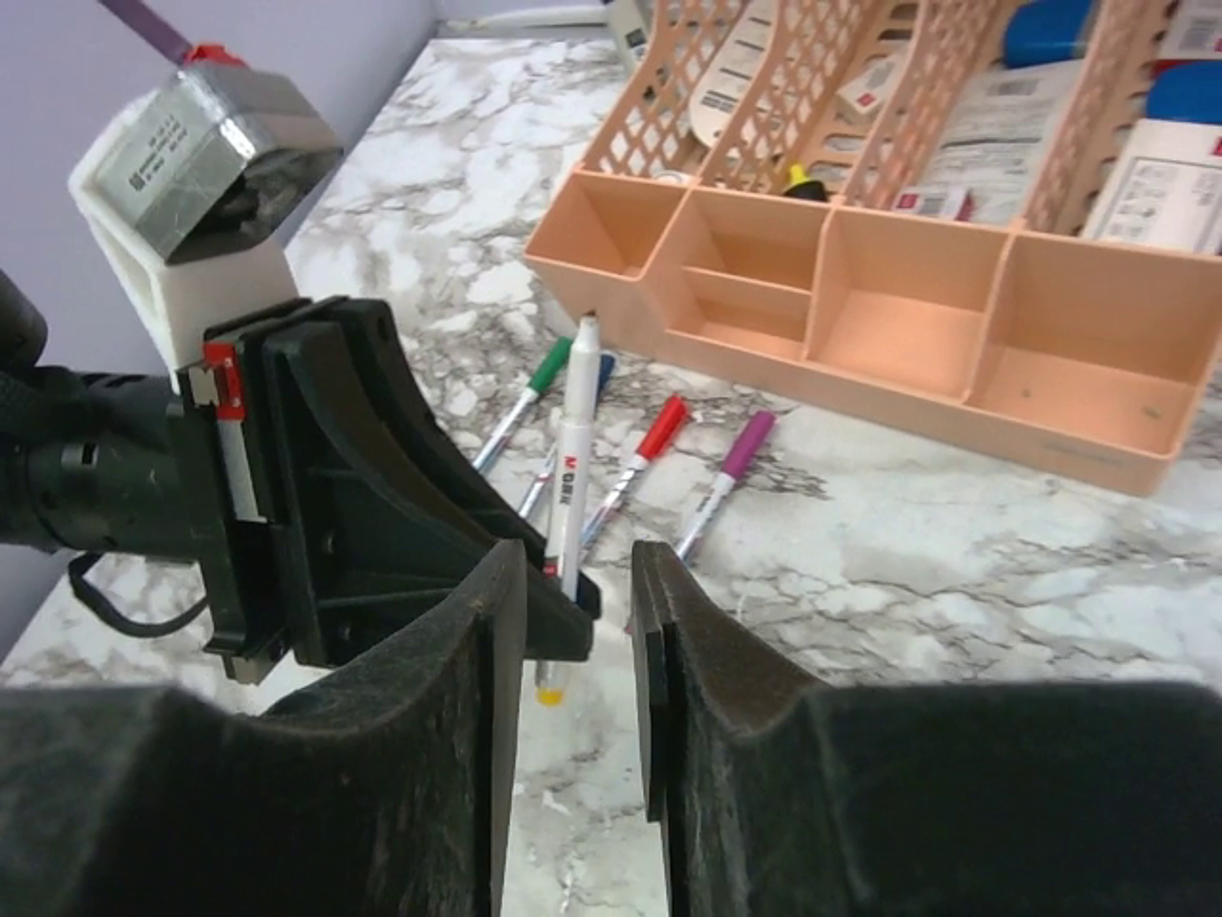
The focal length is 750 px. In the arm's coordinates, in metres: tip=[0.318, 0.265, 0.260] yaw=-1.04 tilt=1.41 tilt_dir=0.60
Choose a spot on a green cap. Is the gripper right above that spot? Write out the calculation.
Green cap: at (548, 362)
Going straight down, the gripper lands at: (794, 740)
Error right in the picture ≈ -0.125 m
Error up in the picture ≈ 0.240 m
Picture right, in the arm's axes = (cos(yaw), sin(yaw)) = (cos(-1.04), sin(-1.04)) = (0.506, -0.862)
Picture up, in the arm's axes = (-sin(yaw), cos(yaw)) = (0.862, 0.506)
Move = error right * picture right + error up * picture up = -0.125 * (0.506, -0.862) + 0.240 * (0.862, 0.506) = (0.144, 0.229) m
Goal = tip + move = (0.318, 0.265) + (0.144, 0.229) = (0.462, 0.494) m
Distance to move = sqrt(0.144^2 + 0.229^2) = 0.271 m
Lined up (within 0.02 m)? 0.271 >= 0.02, so no
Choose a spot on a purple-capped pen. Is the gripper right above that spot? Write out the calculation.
Purple-capped pen: at (760, 421)
Going straight down, the gripper lands at: (794, 740)
Error right in the picture ≈ 0.006 m (as if seen from straight overhead; perspective puts the point's pixel left of the landing spot)
Error up in the picture ≈ 0.162 m
Picture right, in the arm's axes = (cos(yaw), sin(yaw)) = (cos(-1.04), sin(-1.04)) = (0.506, -0.862)
Picture up, in the arm's axes = (-sin(yaw), cos(yaw)) = (0.862, 0.506)
Move = error right * picture right + error up * picture up = 0.006 * (0.506, -0.862) + 0.162 * (0.862, 0.506) = (0.143, 0.077) m
Goal = tip + move = (0.318, 0.265) + (0.143, 0.077) = (0.461, 0.342) m
Distance to move = sqrt(0.143^2 + 0.077^2) = 0.162 m
Lined up (within 0.02 m)? 0.162 >= 0.02, so no
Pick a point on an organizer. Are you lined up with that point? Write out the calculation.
Organizer: at (1033, 344)
Going straight down, the gripper lands at: (794, 740)
Error right in the picture ≈ 0.145 m
Error up in the picture ≈ 0.172 m
Picture right, in the arm's axes = (cos(yaw), sin(yaw)) = (cos(-1.04), sin(-1.04)) = (0.506, -0.862)
Picture up, in the arm's axes = (-sin(yaw), cos(yaw)) = (0.862, 0.506)
Move = error right * picture right + error up * picture up = 0.145 * (0.506, -0.862) + 0.172 * (0.862, 0.506) = (0.222, -0.038) m
Goal = tip + move = (0.318, 0.265) + (0.222, -0.038) = (0.540, 0.227) m
Distance to move = sqrt(0.222^2 + (-0.038)^2) = 0.225 m
Lined up (within 0.02 m)? 0.225 >= 0.02, so no
